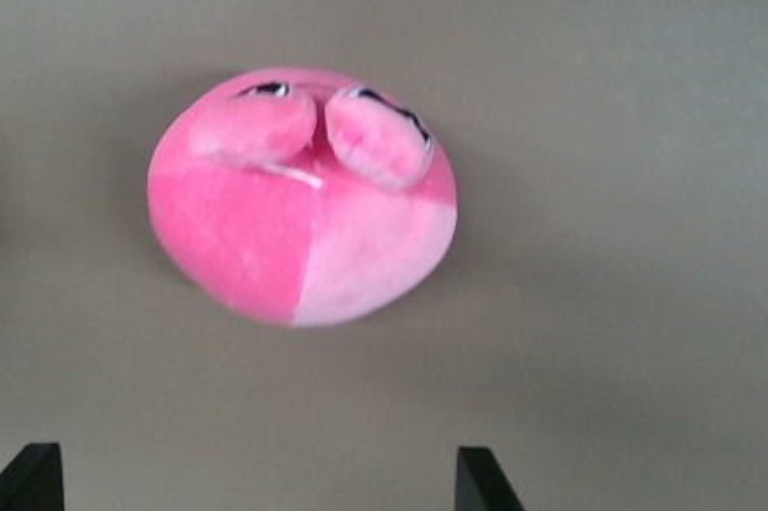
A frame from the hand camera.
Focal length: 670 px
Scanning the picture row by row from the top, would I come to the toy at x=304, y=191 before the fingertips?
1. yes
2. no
1. yes
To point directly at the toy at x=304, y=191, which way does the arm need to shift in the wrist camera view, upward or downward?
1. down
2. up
2. up
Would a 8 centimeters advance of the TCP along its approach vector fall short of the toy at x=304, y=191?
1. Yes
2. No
1. Yes
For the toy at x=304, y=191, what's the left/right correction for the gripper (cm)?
0.9 centimeters right
